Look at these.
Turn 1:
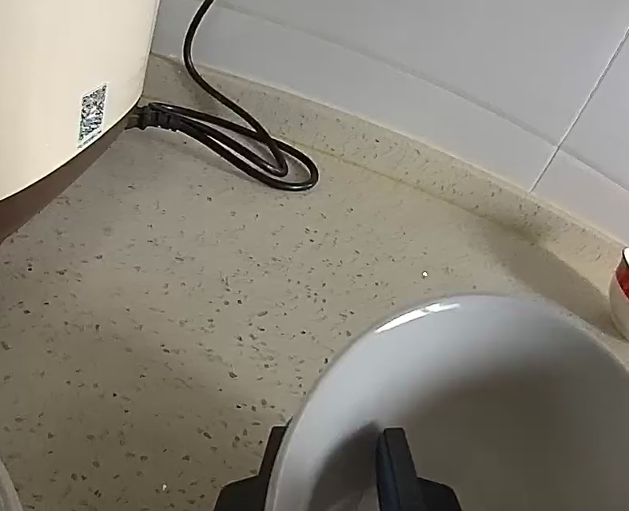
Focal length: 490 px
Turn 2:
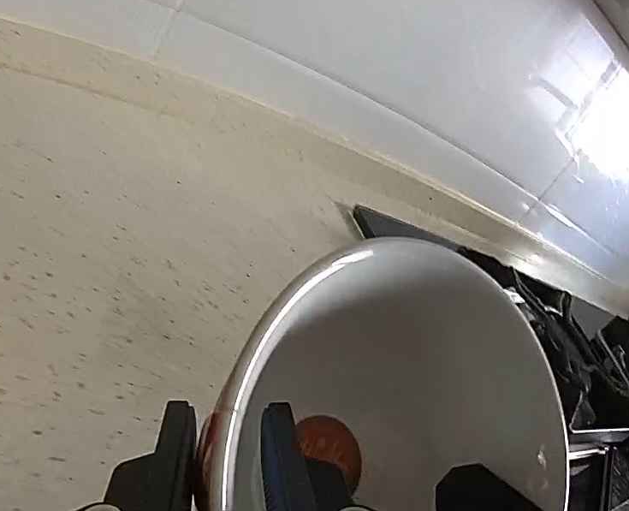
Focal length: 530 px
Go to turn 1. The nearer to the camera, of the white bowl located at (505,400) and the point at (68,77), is the white bowl located at (505,400).
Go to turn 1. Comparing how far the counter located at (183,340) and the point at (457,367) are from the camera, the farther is the counter located at (183,340).
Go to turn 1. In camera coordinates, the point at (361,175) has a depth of 42 cm.
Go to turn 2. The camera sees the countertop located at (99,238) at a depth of 30 cm.
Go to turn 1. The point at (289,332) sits 25 cm from the camera.
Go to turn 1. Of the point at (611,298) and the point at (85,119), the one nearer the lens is the point at (85,119).
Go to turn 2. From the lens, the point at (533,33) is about 55 cm away.
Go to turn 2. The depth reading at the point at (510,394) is 15 cm.
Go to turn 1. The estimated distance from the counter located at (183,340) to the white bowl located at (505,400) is 15 cm.
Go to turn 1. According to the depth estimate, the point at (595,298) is 43 cm from the camera.
